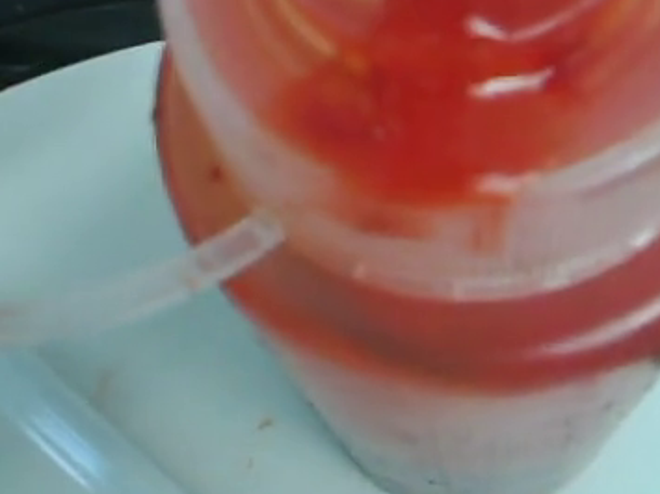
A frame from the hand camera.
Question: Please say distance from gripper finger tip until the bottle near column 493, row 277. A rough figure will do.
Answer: 0.05 metres.

